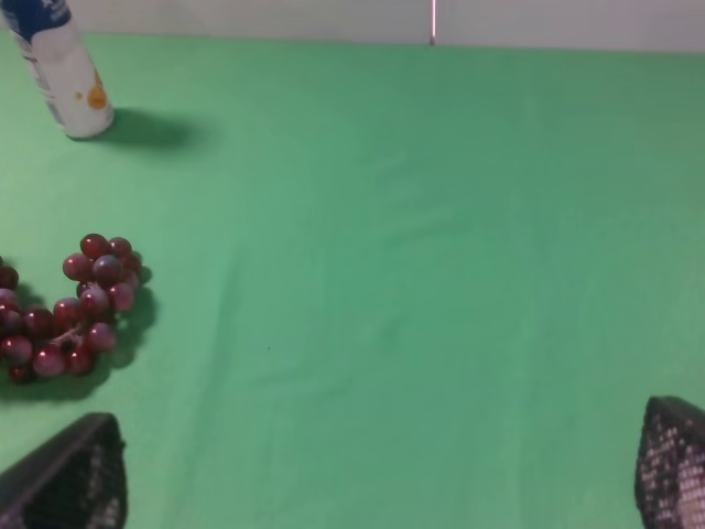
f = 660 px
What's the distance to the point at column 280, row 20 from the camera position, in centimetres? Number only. 66.0
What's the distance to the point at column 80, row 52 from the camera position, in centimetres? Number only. 54.2
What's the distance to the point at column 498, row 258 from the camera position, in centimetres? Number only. 46.2
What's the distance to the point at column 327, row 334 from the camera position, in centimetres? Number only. 42.8
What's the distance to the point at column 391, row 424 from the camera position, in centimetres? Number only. 38.1
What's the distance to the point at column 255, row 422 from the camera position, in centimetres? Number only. 38.9
